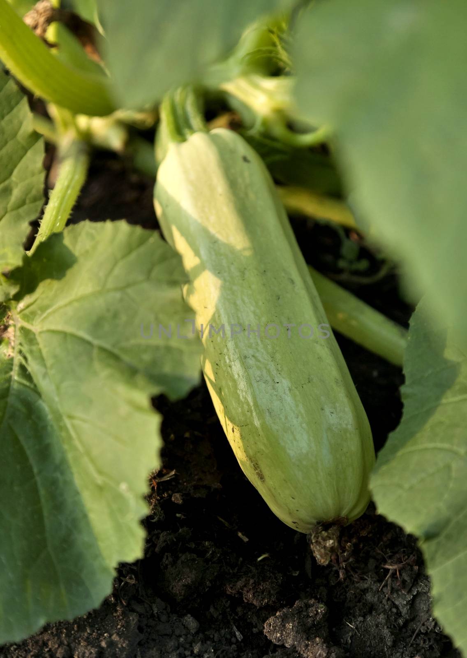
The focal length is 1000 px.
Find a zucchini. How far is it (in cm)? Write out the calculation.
Position in the image: (263, 296)
Edge pixels: (194, 135), (332, 520)
Apparent size = √((332 − 194)² + (520 − 135)²) = 409 px
Real size ≈ 21.9 cm
Distance from the camera = focal length × real size / apparent size = 1000 × 21.9 / 409 = 53.5 cm
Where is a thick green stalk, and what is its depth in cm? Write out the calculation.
Position in the image: (64, 191)
Edge pixels: (31, 255), (84, 143)
Apparent size = √((84 − 31)² + (255 − 143)²) = 124 px
Real size ≈ 7.6 cm
Distance from the camera = focal length × real size / apparent size = 1000 × 7.6 / 124 = 61.3 cm
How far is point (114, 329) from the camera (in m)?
0.480
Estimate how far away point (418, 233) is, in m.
0.362
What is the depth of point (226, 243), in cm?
53.8
